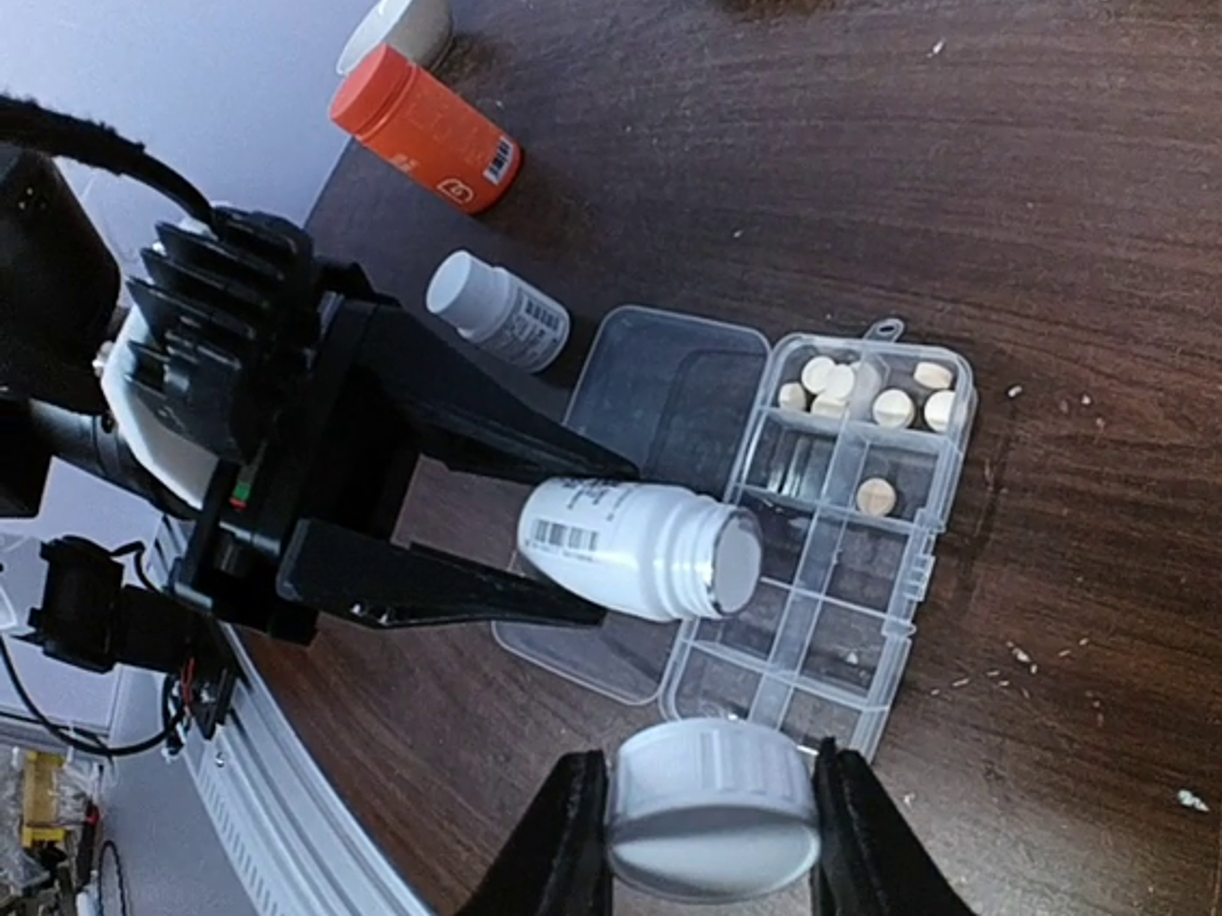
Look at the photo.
With y measured upward from the image's bottom edge, is the y of the small white bottle at (501, 313) greater than the y of the white cap at (712, 802)?
Answer:
Yes.
For a time-of-flight sensor at the lens, would the white cap at (712, 802) or the small white bottle at (501, 313) return its echo earlier? Answer the white cap at (712, 802) or the small white bottle at (501, 313).
Answer:
The white cap.
If a scanner bar swept this photo starting at its right side, which would it pass over sooner, the small white bottle at (501, 313) or the white cap at (712, 802)?
Answer:
The white cap.
Towing the small white bottle at (501, 313) and the white cap at (712, 802) away from the lens together, is the small white bottle at (501, 313) the trailing one?
Answer:
No.
